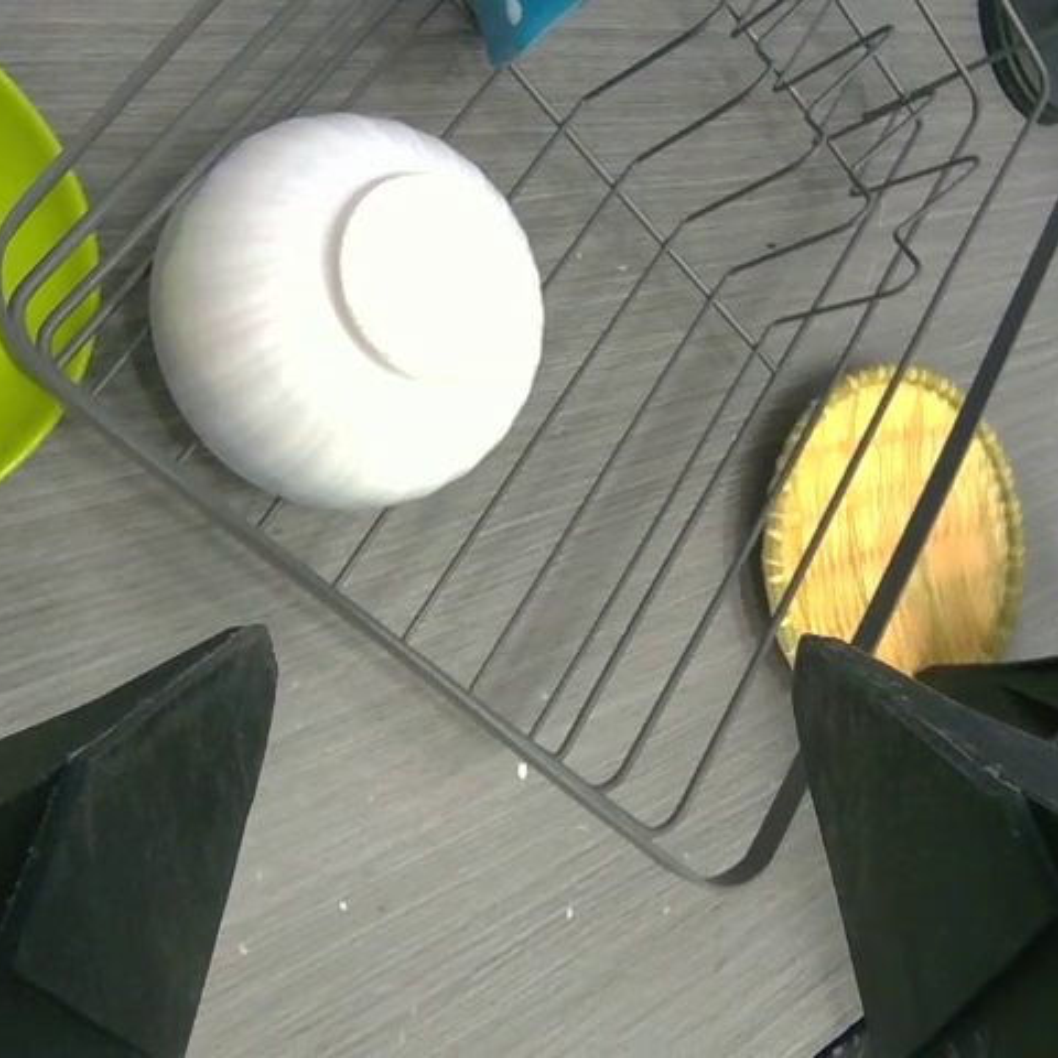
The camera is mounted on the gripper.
To centre the dish rack seen at (x=750, y=225) in the frame, would a right or left pan of the camera help?
A. right B. left
-> A
If the round woven bamboo plate seen at (x=953, y=622) were pushed to the left in the image, would it end up nearer the photo's centre?
A. yes B. no
-> A
Suppose the planner flips the frame vertically. Which side, left or right, holds the white bowl seen at (x=349, y=318)?
A. left B. right
-> A
